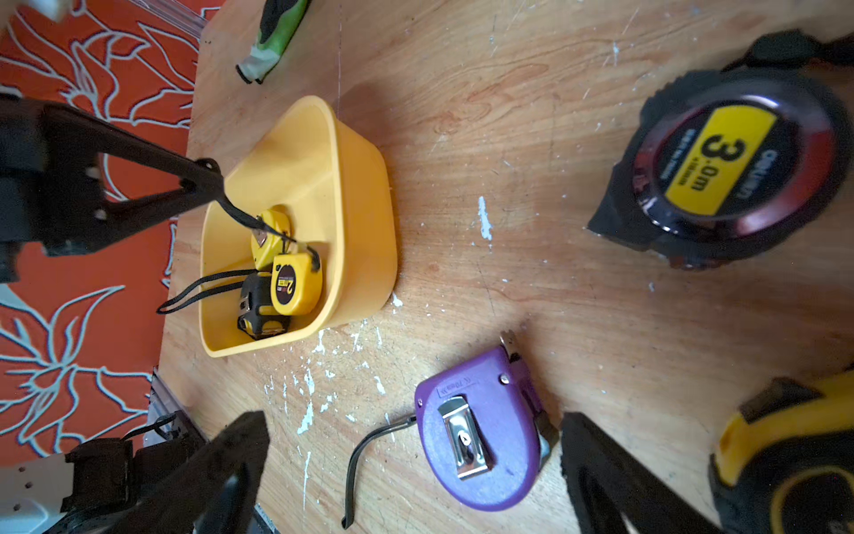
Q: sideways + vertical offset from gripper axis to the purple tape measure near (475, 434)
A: 2.7 centimetres right, then 5.0 centimetres down
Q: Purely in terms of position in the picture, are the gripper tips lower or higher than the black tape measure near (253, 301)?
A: lower
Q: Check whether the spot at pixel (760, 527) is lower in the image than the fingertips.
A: yes
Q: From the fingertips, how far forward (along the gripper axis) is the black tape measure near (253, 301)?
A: 18.6 centimetres
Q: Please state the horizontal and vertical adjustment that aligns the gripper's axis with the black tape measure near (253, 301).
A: 16.6 centimetres left, then 7.9 centimetres down
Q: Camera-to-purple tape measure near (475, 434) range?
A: 14.8 centimetres
